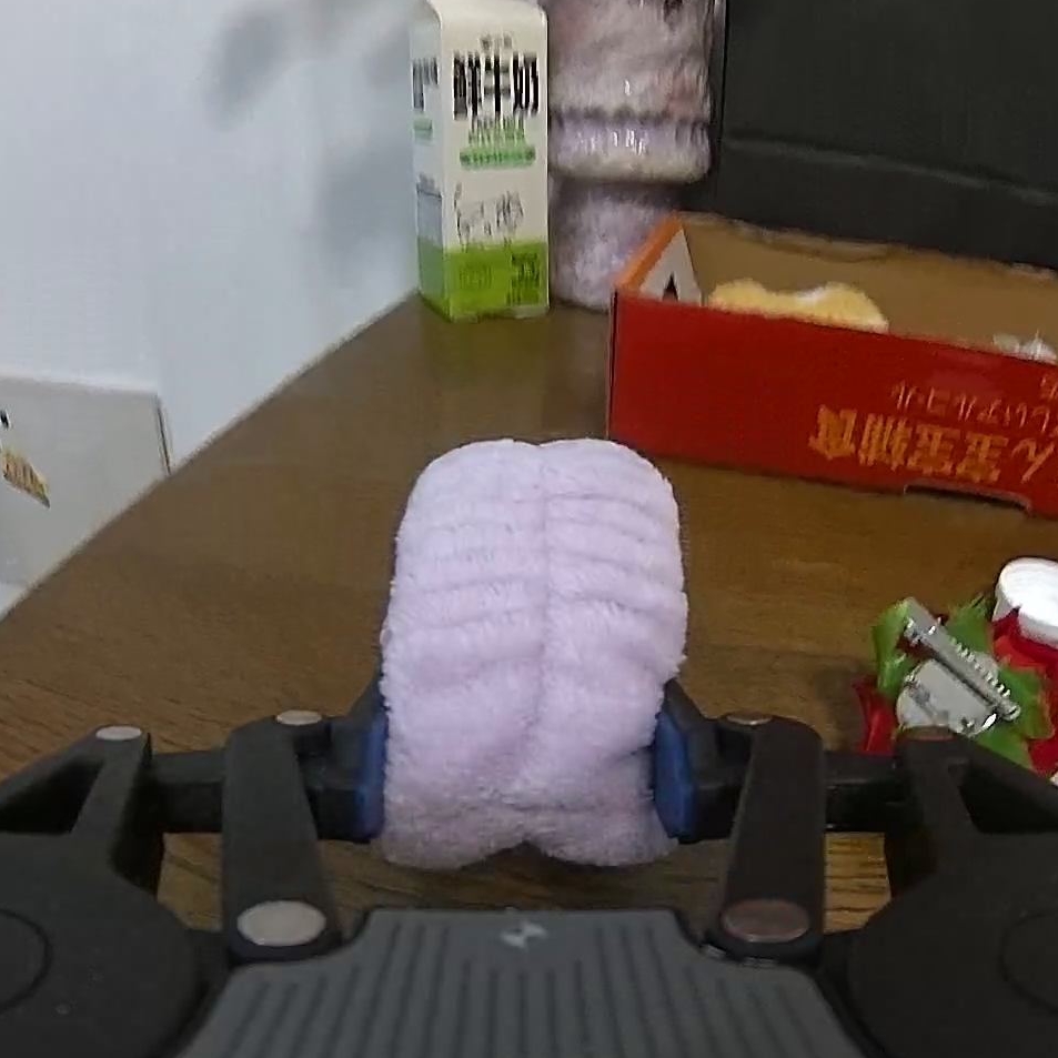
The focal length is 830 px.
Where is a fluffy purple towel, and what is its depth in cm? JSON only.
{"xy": [533, 632], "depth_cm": 12.5}
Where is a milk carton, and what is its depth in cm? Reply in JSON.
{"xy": [477, 41], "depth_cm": 46.0}
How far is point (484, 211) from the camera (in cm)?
51.0
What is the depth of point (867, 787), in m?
0.097
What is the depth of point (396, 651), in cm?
12.4
